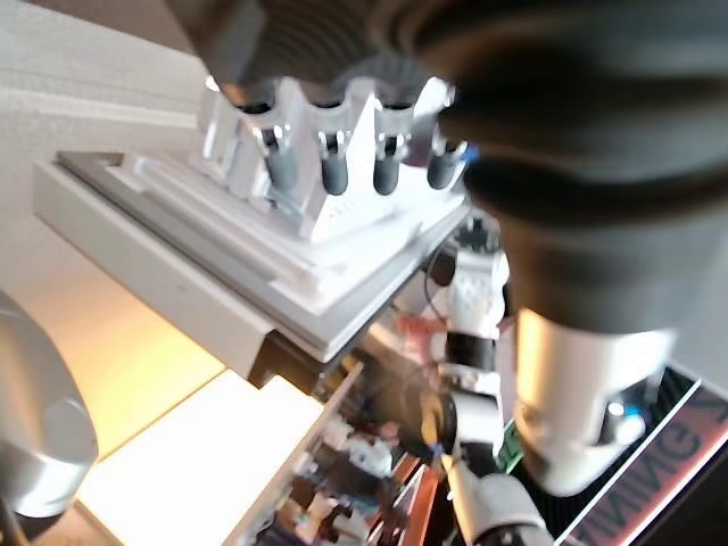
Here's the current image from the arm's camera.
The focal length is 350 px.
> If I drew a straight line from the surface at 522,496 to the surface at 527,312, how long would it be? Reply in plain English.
~36.8 centimetres
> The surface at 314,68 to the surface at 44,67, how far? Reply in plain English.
It's about 84.3 centimetres.
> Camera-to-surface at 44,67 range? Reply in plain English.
Somewhere near 60.8 centimetres.
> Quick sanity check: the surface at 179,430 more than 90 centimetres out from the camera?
Yes
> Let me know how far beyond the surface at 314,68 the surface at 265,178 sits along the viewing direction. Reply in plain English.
About 19.1 centimetres.
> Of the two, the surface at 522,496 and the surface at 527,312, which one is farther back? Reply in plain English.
Farther: the surface at 522,496
